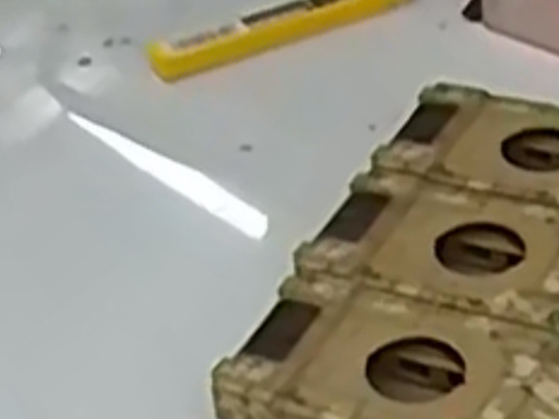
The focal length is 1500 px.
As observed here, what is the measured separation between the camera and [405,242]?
410 millimetres

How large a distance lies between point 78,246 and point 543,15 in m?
0.209

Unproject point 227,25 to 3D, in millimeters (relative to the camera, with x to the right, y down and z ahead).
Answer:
(-19, -66, 542)

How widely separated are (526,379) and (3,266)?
0.174m

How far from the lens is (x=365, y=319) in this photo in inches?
15.12

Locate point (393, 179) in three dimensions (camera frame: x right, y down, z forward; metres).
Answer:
(0.033, -0.009, 0.433)

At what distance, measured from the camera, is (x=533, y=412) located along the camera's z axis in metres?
0.353

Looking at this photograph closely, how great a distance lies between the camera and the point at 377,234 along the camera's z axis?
414 mm

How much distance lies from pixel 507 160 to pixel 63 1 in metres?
0.221

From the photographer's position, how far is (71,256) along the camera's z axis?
44.6cm

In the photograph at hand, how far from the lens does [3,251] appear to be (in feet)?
1.510

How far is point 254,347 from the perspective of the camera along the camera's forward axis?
1.249 ft

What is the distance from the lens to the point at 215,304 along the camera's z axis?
43.2 centimetres

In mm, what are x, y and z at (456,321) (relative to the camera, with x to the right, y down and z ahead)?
(45, 29, 381)

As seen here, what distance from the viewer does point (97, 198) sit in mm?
457

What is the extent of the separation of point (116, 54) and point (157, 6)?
0.098 ft

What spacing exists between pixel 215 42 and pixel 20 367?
16.5 centimetres
